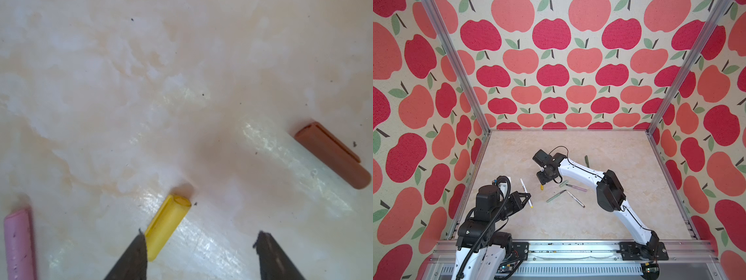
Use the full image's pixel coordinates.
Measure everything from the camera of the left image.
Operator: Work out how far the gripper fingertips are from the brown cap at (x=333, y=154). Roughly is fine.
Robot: 0.08 meters from the fingertips.
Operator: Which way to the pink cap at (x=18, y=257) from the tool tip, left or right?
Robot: Left, no doubt.
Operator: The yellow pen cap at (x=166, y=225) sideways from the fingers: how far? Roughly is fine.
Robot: Roughly 0.02 meters left.
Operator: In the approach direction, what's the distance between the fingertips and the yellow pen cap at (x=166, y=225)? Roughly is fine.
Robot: I'd say 0.03 meters.
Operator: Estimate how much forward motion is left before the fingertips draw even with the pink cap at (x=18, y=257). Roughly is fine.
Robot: The pink cap at (x=18, y=257): 0.03 meters.
